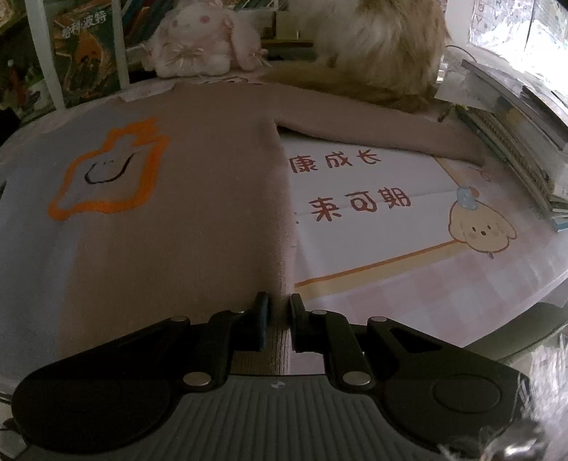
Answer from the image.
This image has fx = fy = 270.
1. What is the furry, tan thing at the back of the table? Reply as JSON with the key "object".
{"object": "cat"}
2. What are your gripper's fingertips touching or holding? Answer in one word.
garment
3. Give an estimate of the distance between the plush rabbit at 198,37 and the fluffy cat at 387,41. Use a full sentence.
A string stretched from the plush rabbit at 198,37 to the fluffy cat at 387,41 would measure 31.8 centimetres.
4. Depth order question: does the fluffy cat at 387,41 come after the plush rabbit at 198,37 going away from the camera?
No.
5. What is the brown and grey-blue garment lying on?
a desk mat with cartoon drawings
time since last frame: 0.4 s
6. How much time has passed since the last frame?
It has been 0.4 s since the last frame.
